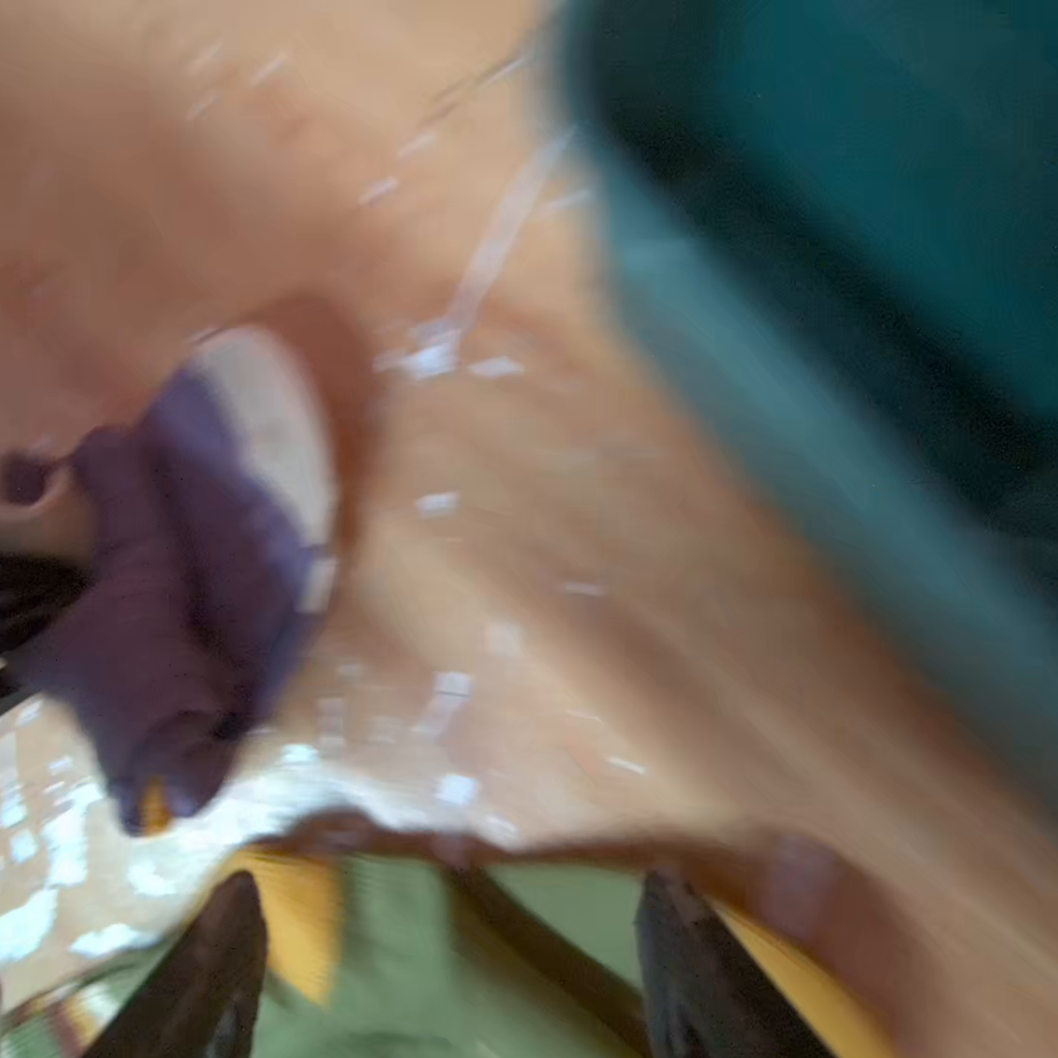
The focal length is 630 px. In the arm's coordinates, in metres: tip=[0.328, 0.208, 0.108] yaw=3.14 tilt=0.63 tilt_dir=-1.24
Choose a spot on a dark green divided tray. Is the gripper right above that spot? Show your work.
Dark green divided tray: at (989, 242)
Spot straight below the gripper: (522, 768)
Offset right in the image ~ 0.126 m
Offset up in the image ~ 0.130 m
Image right, in the arm's axes = (cos(yaw), sin(yaw)) = (cos(3.14), sin(3.14)) = (-1.000, 0.002)
Image up, in the arm's axes = (-sin(yaw), cos(yaw)) = (-0.002, -1.000)
Move = offset right * image right + offset up * image up = 0.126 * (-1.000, 0.002) + 0.130 * (-0.002, -1.000) = (-0.126, -0.130) m
Goal = tip + move = (0.328, 0.208) + (-0.126, -0.130) = (0.202, 0.078) m
Length of the move = sqrt((-0.126)**2 + (-0.130)**2) = 0.181 m
Lined up (within 0.02 m)? 0.181 >= 0.02, so no
